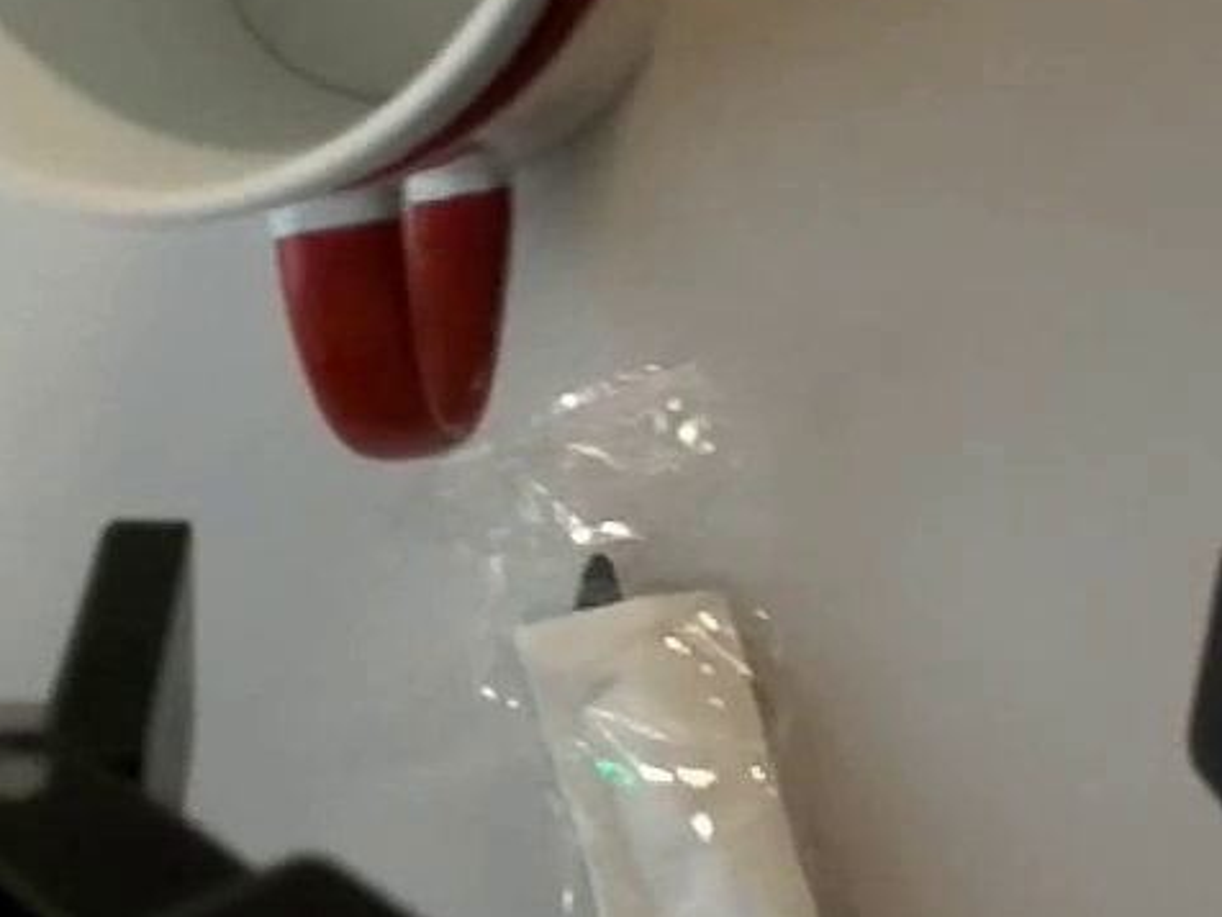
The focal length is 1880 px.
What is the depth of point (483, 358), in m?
0.260
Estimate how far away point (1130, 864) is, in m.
0.307
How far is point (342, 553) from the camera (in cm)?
33.9
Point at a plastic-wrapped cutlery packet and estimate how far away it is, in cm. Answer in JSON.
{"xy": [686, 802], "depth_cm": 31.0}
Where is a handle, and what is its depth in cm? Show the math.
Position in the image: (394, 327)
Edges: (295, 348), (503, 291)
Size in pixels = sqrt((503 - 295)**2 + (348 - 291)**2) = 216 px
Actual size ~ 3.0 cm
Distance = focal length * actual size / size in pixels = 1880 * 3.0 / 216 = 26.1 cm
